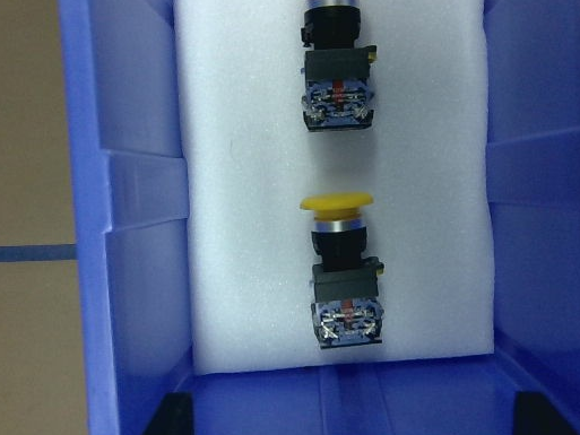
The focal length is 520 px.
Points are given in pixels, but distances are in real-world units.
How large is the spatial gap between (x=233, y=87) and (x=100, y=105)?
0.360 ft

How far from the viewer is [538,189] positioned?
22.8 centimetres

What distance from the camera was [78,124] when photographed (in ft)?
0.629

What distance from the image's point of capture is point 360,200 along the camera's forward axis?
10.33 inches

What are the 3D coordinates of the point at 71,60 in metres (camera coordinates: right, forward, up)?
(-0.077, 0.190, 0.056)

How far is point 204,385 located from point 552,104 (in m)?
0.223

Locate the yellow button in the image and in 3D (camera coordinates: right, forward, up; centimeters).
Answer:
[340,269], at (2.6, 26.9, -2.7)

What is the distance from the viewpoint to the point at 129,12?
231 mm

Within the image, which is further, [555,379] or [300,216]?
[300,216]

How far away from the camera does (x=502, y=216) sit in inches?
10.87

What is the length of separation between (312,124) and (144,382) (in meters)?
0.144

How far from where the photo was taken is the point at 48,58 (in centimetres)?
32.6

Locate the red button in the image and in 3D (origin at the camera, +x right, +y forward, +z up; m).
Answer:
[336, 49], at (0.023, 0.261, 0.084)

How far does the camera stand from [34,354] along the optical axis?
0.339m

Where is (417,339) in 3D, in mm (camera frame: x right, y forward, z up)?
(73, 296, -70)

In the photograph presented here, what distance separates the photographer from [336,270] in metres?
0.269

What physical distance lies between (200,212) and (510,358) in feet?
0.611

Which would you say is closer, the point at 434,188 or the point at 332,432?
the point at 332,432

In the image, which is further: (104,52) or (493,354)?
(493,354)
